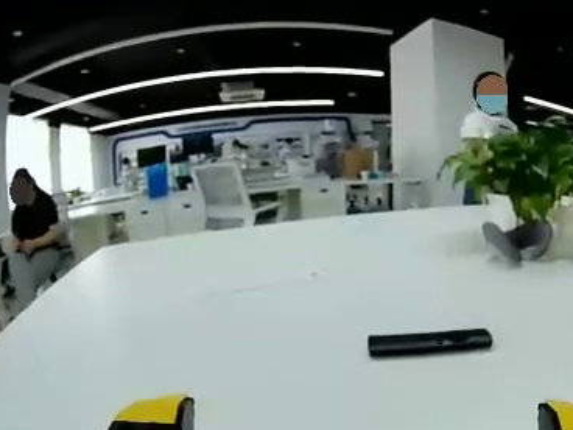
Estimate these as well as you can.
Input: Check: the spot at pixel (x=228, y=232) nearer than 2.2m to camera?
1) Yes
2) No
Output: 1) Yes
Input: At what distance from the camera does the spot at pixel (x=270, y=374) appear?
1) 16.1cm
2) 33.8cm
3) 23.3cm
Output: 2) 33.8cm
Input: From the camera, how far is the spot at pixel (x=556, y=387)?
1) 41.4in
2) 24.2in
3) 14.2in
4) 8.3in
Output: 4) 8.3in
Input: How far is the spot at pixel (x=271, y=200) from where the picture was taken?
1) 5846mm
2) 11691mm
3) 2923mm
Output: 3) 2923mm
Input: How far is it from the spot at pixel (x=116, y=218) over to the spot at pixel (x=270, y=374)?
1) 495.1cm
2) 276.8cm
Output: 2) 276.8cm
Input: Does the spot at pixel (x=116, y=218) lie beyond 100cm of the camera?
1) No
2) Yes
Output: 2) Yes
